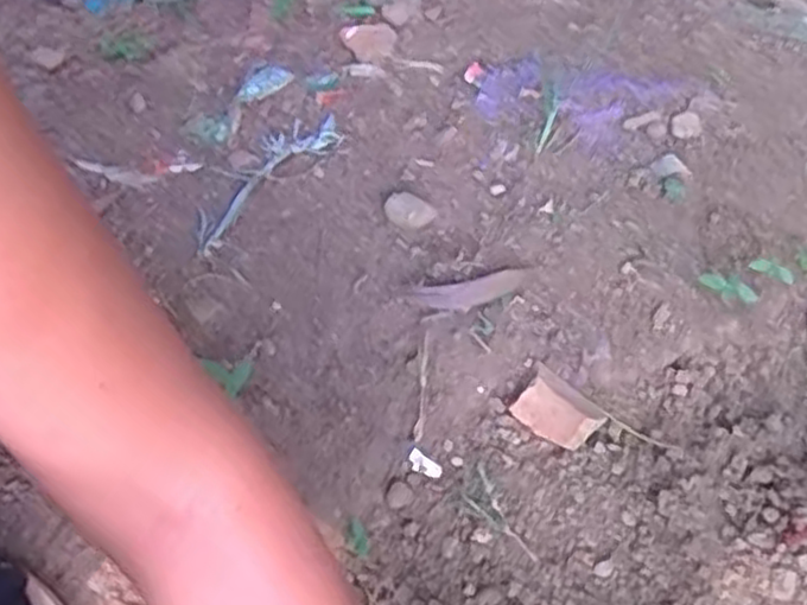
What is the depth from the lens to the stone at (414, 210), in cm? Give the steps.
Opposite edges: (383, 211), (437, 211)
Actual span across the line of sight ~ 4.2 cm
Span in pixels = 437 - 383 = 54 px
Focal length ~ 860 px
Distance from the camera = focal length * actual span / span in pixels = 860 * 4.2 / 54 = 66.9 cm
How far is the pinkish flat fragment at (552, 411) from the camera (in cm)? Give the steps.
Opposite edges: (536, 364), (608, 419)
Actual span across the line of sight ~ 5.9 cm
Span in pixels = sqrt((608 - 536)**2 + (419 - 364)**2) = 91 px
Distance from the camera = focal length * actual span / span in pixels = 860 * 5.9 / 91 = 55.8 cm
